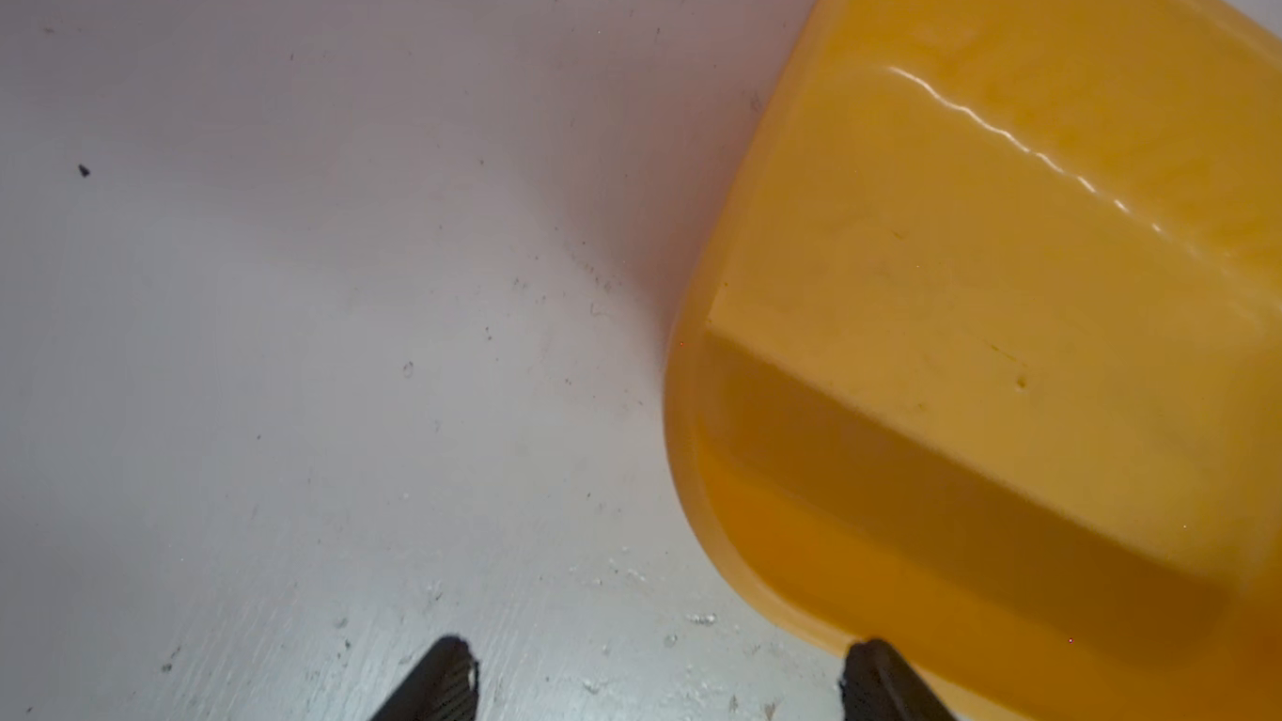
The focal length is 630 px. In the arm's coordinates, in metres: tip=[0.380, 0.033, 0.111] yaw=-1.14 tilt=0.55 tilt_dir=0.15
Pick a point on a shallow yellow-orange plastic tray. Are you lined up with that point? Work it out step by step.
Shallow yellow-orange plastic tray: pixel (1114, 365)
Spot straight below the gripper: (601, 519)
Offset right in the picture ≈ 0.177 m
Offset up in the picture ≈ 0.042 m
Picture right, in the arm's axes = (cos(yaw), sin(yaw)) = (cos(-1.14), sin(-1.14)) = (0.418, -0.909)
Picture up, in the arm's axes = (-sin(yaw), cos(yaw)) = (0.909, 0.418)
Move = offset right × picture right + offset up × picture up = 0.177 × (0.418, -0.909) + 0.042 × (0.909, 0.418) = (0.112, -0.143) m
Goal = tip + move = (0.380, 0.033) + (0.112, -0.143) = (0.492, -0.110) m
Distance to move = √(0.112² + (-0.143)²) = 0.182 m
Lined up (within 0.02 m)? 0.182 ≥ 0.02, so no
